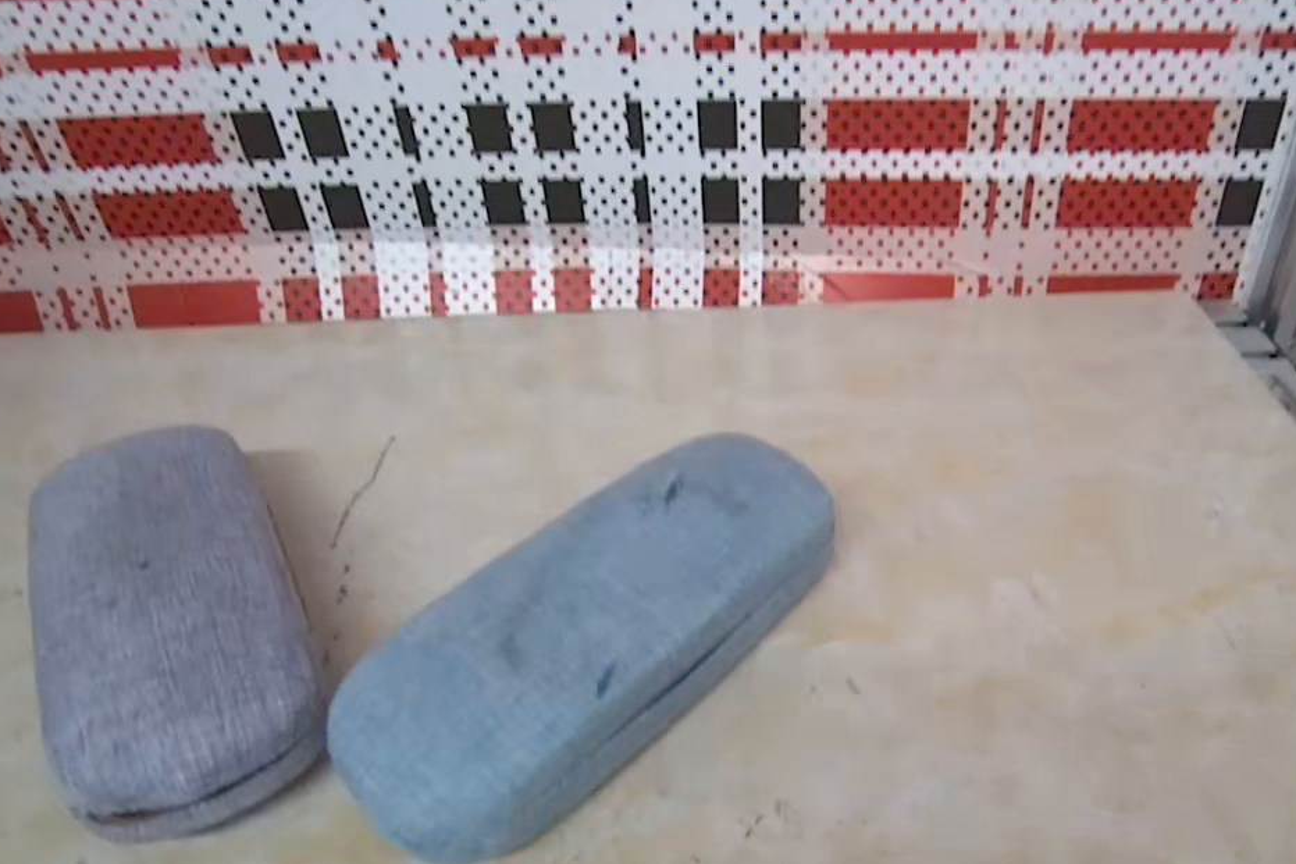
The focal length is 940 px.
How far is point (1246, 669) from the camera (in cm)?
28.4
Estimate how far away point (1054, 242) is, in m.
0.470
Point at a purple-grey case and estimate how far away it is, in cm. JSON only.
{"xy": [166, 635], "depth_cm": 24.0}
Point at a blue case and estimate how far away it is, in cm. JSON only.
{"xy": [579, 649], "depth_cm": 24.3}
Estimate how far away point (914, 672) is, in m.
0.283
